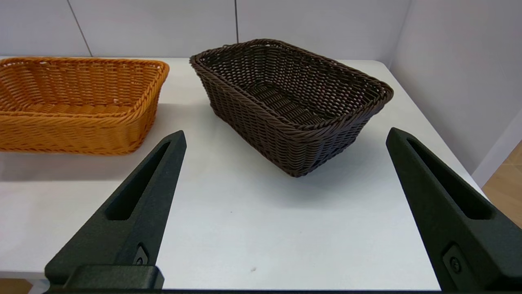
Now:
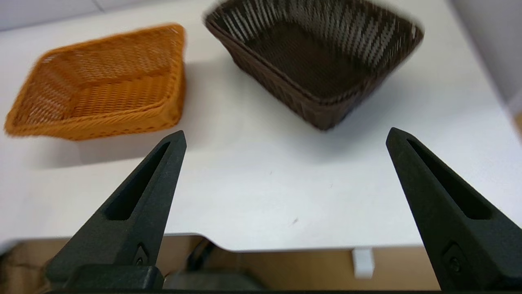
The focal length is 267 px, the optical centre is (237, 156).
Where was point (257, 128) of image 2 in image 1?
[227, 168]
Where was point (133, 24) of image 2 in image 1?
hidden
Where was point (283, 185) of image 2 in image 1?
[252, 231]
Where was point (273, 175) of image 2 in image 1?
[240, 219]
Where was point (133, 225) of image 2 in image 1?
on the gripper
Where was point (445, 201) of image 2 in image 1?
on the gripper
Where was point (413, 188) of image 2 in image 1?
on the gripper
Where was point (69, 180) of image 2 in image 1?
out of view
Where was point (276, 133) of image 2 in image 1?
[248, 175]
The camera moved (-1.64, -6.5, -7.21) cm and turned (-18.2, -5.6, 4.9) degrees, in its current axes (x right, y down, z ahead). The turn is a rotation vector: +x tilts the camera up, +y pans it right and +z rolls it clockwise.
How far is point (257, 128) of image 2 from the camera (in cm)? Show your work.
In image 1: (227, 168)
Lens distortion: small
With the camera's turn undone = (227, 168) rotated by (18.2, 5.6, -4.9) degrees = (251, 81)
Parallax in y = 81 - 128 = -47 px
Pixels from centre = 81 - 156 = -75 px
Depth = (focal length × move down - pixels from centre × move ahead) / parallax = (267 × (-6.5) - (-75) × (-7.21)) / (-47) = (-1735.5 - 540.75) / (-47) = -2276.25 / (-47) = 48.4 cm
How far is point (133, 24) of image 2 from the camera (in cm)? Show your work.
In image 1: hidden, so can't triangulate
Depth by eye ≈ 69.8 cm
